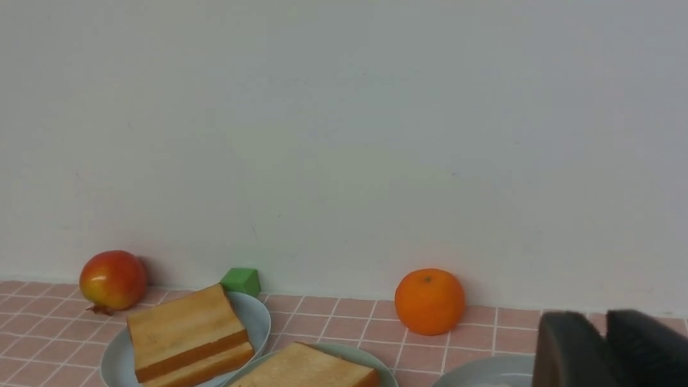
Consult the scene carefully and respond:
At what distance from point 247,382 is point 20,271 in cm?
51.9

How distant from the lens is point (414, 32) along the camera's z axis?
1.787 ft

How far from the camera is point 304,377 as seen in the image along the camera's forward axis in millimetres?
529

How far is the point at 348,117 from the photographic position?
60.5cm

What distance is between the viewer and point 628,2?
48.3 centimetres

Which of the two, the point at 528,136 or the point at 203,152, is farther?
the point at 203,152

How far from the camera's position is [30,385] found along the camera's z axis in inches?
25.34

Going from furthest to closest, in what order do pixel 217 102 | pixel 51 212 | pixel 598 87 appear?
pixel 51 212 > pixel 217 102 > pixel 598 87

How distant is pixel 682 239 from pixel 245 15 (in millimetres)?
484

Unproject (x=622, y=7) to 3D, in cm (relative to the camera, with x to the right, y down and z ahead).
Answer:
(23.3, -15.5, 48.6)

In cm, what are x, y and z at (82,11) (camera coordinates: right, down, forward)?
(-27.9, -19.5, 63.9)

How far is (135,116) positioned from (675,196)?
580mm

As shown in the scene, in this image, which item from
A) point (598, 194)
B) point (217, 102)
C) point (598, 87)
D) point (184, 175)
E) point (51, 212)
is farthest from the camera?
point (51, 212)

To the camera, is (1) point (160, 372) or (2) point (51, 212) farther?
(2) point (51, 212)

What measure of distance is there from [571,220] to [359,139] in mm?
233

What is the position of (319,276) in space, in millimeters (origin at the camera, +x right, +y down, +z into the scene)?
(-31, 103, 717)

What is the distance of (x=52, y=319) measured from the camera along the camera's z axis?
760mm

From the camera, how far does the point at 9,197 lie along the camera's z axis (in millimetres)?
809

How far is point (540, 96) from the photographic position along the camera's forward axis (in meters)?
0.54

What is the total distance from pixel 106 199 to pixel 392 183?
1.256ft

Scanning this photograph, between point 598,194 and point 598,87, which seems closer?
point 598,87

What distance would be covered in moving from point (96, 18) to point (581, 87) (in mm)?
501

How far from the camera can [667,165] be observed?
0.53m
